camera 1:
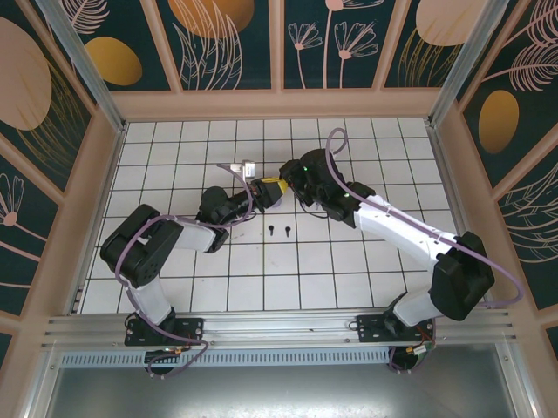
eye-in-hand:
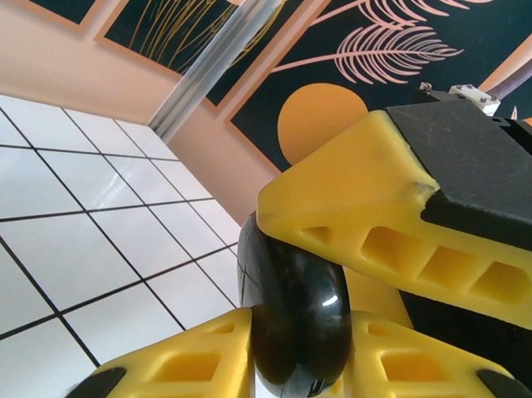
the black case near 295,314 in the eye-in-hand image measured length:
0.035 metres
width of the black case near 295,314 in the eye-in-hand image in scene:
0.022 metres
